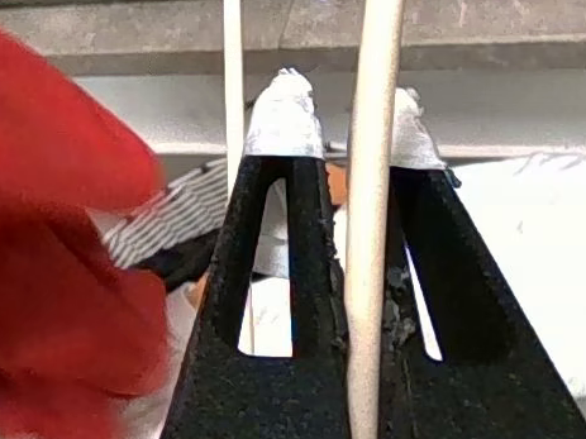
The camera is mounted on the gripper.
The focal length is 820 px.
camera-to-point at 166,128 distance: 115.2 centimetres
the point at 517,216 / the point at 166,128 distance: 72.6 centimetres
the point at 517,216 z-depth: 51.2 centimetres
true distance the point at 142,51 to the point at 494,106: 43.3 centimetres
